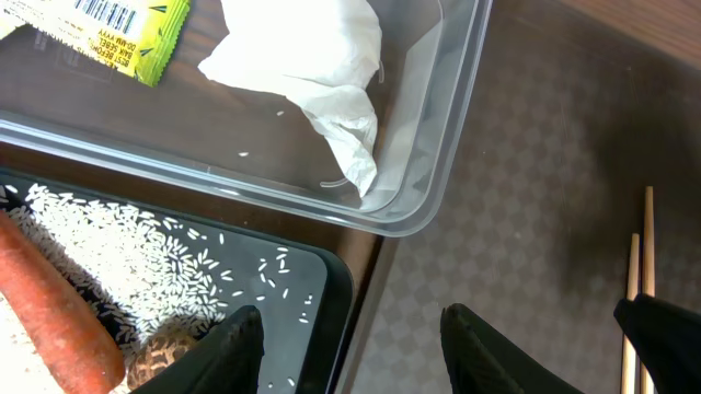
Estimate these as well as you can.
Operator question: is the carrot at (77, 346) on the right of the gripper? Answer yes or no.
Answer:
no
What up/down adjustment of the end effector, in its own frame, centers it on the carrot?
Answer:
7.7 cm down
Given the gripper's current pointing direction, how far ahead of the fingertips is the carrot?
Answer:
5.8 cm
